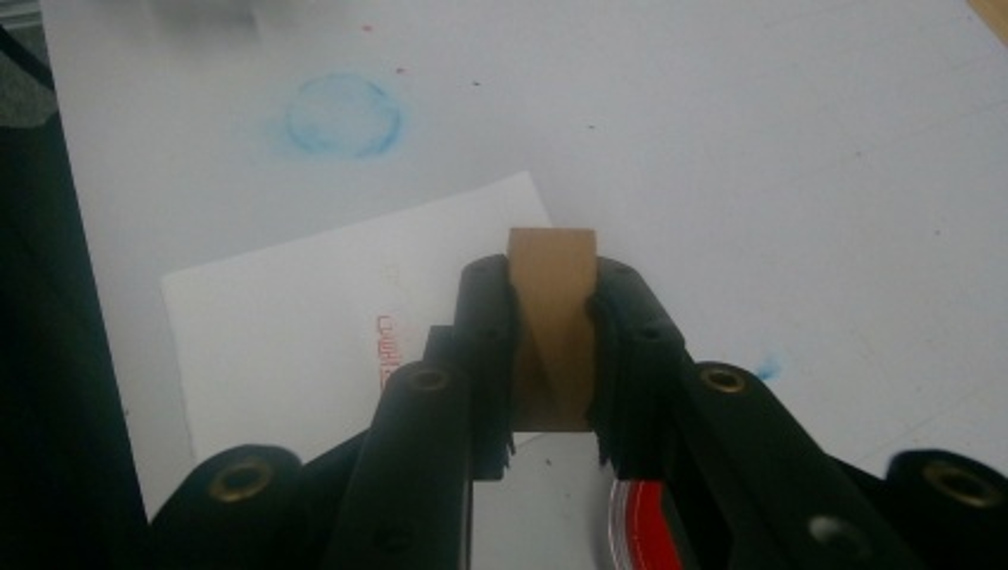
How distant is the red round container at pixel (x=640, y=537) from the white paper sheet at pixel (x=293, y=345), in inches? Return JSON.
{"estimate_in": 5.4}
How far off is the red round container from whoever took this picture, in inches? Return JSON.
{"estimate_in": 6.6}
